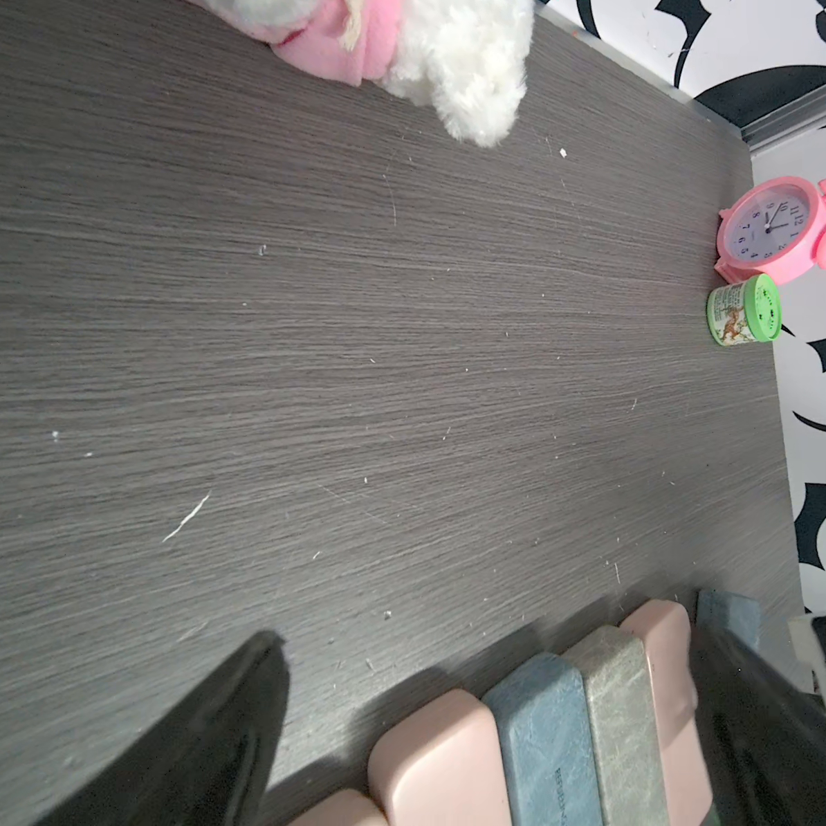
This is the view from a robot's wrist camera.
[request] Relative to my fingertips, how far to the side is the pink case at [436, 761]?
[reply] Left by 0.9 inches
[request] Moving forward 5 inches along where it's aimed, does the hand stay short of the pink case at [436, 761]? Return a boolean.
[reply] False
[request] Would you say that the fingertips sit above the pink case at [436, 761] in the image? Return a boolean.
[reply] True
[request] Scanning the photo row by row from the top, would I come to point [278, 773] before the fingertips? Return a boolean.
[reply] False
